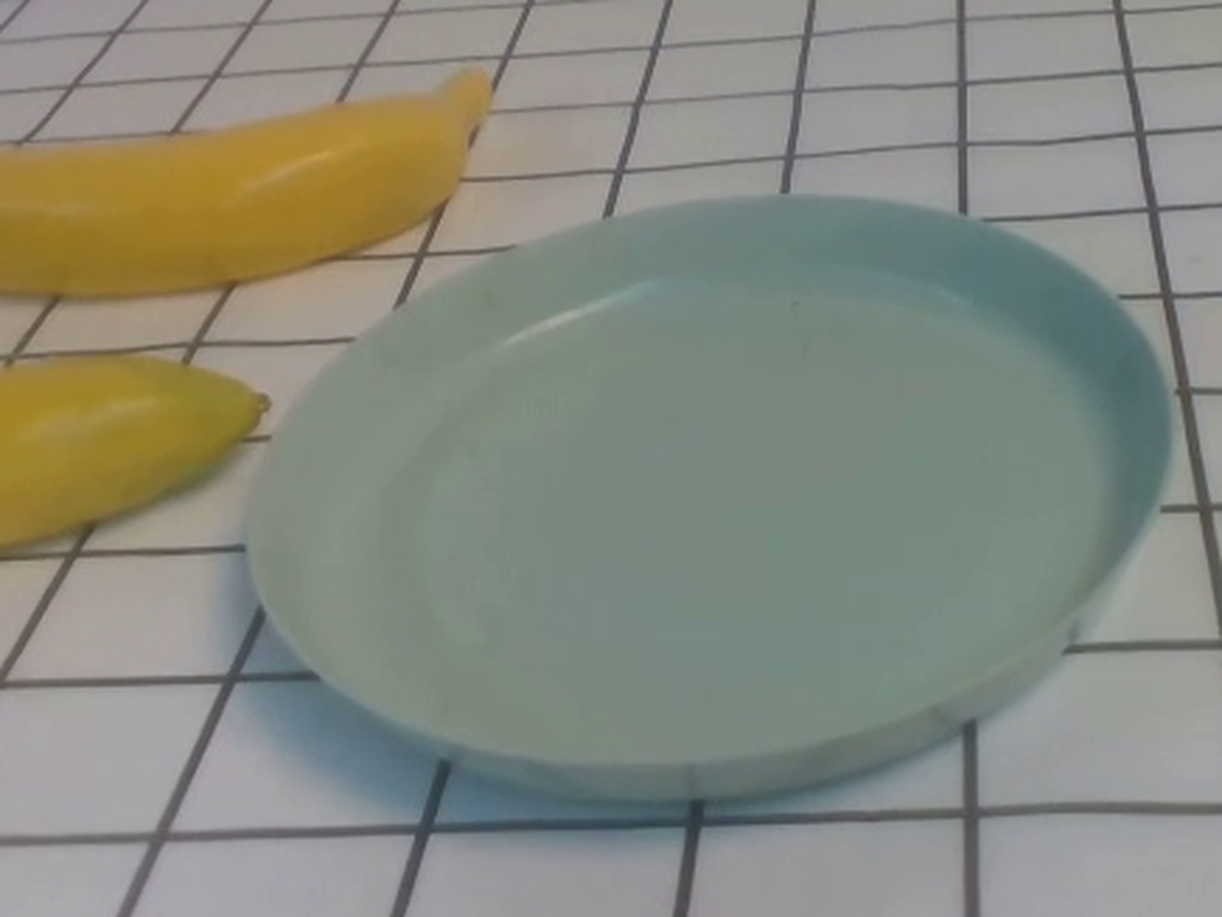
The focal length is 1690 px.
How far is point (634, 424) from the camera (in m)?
0.394
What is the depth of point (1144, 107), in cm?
49.6
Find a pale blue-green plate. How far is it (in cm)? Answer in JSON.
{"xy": [710, 497], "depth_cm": 37.0}
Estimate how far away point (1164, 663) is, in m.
0.322
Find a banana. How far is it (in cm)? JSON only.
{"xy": [262, 200], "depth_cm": 44.7}
